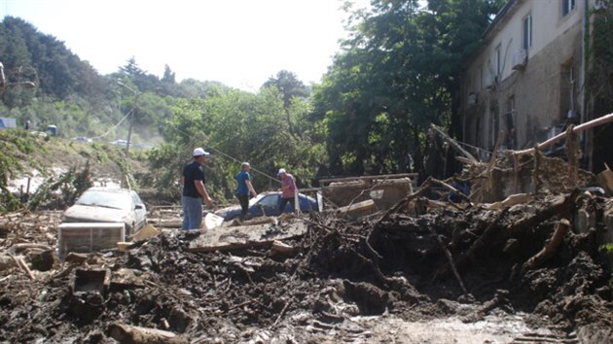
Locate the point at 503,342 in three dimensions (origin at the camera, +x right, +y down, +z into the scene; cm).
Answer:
(170, 148, 508)

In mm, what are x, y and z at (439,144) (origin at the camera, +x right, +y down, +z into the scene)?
(5680, -1186, 25109)

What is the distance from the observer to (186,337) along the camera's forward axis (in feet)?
17.9

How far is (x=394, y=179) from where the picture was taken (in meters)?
12.3

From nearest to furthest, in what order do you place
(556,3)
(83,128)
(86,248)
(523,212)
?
(523,212) < (86,248) < (556,3) < (83,128)

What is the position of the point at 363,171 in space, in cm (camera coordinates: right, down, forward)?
(261, -2, 2691)

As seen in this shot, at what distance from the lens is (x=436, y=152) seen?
25250 millimetres

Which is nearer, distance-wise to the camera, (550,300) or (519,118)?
(550,300)

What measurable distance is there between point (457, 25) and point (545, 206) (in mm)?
19912

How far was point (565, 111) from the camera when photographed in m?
15.1

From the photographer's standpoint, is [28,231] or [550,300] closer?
[550,300]

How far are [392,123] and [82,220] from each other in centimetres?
1497

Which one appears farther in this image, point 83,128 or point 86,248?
point 83,128

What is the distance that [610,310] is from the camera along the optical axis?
16.3ft

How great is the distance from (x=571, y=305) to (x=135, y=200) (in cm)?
1181

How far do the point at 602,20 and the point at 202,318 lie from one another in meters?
11.8

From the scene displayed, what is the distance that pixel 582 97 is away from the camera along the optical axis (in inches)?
554

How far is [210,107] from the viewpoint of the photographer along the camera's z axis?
38.9 meters

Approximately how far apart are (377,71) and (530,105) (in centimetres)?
826

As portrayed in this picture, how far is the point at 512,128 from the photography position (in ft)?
64.0

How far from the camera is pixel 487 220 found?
7027mm

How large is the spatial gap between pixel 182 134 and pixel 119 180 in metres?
5.49

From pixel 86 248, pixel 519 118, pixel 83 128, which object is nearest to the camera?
pixel 86 248
